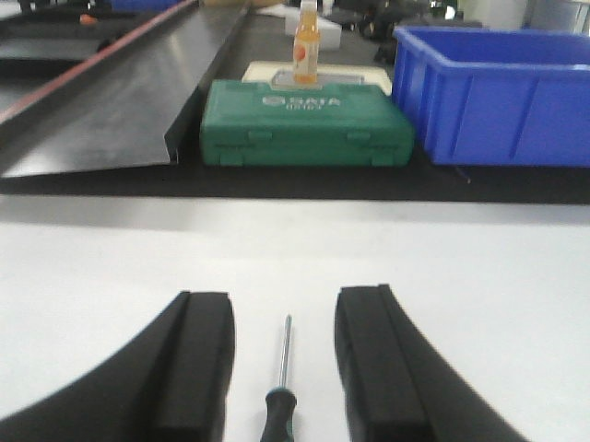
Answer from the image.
| camera distance point (181, 26) minus point (175, 413) (centimeters) | 176 |
| point (218, 415) camera depth (centimeters) | 8 |
| point (299, 408) or point (112, 313) in front | point (299, 408) |
| depth to point (521, 188) (centimeters) | 75 |
